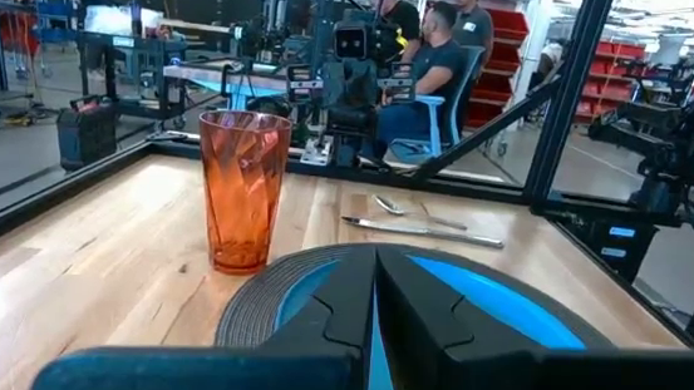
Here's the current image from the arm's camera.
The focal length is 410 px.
In the real scene, point x=675, y=77 and point x=24, y=272 are separated by 5.59 m, point to point.
Point x=60, y=134 is at a depth of 2.71 m.
The photo places point x=24, y=272 at a depth of 0.37 m.
Seen from the camera, point x=675, y=77 lies further off than point x=106, y=79 by about 0.77 m.
